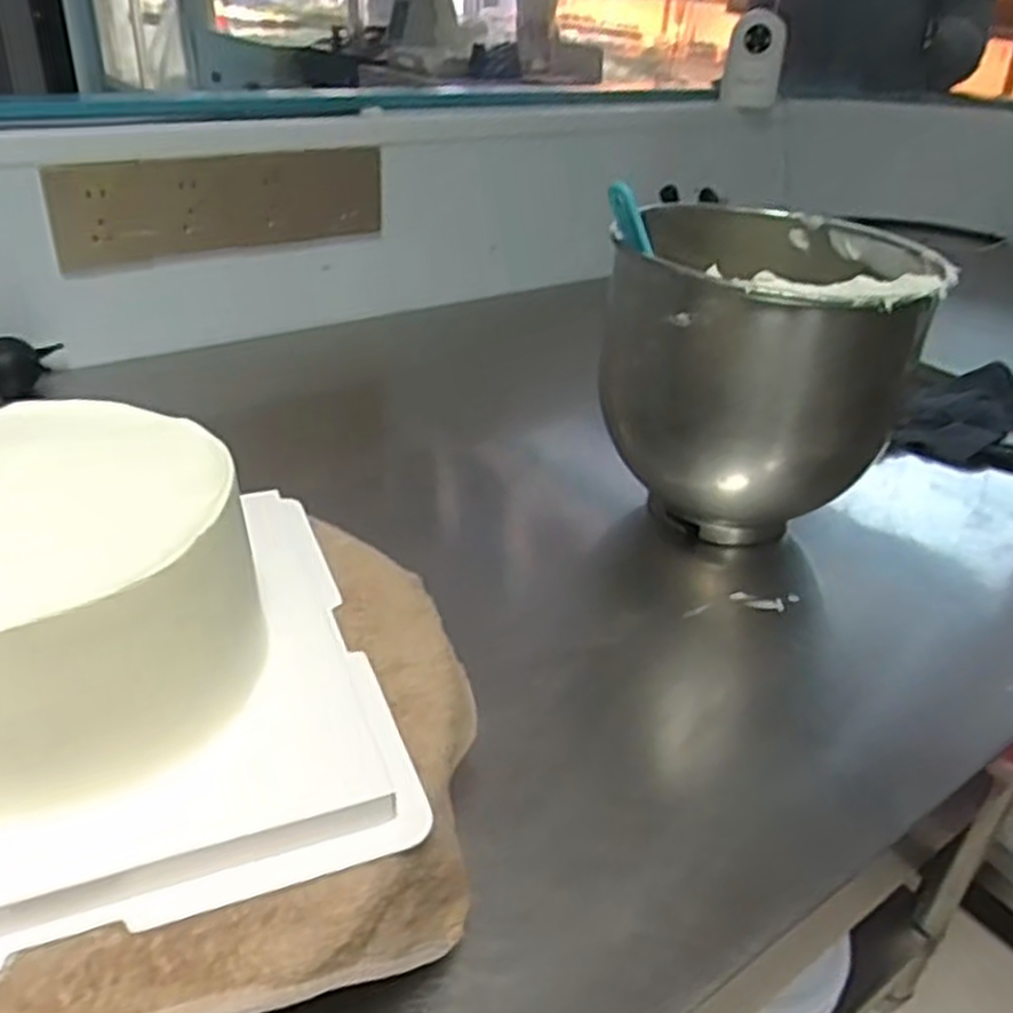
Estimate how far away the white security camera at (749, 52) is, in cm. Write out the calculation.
Endpoints: (762, 7), (745, 109)
True size ≈ 14.6 cm
Apparent size = √((762 − 745)² + (109 − 7)²) = 103 px
Focal length ≈ 880 px
Depth = focal length × true size / apparent size = 880 × 14.6 / 103 = 124.7 cm
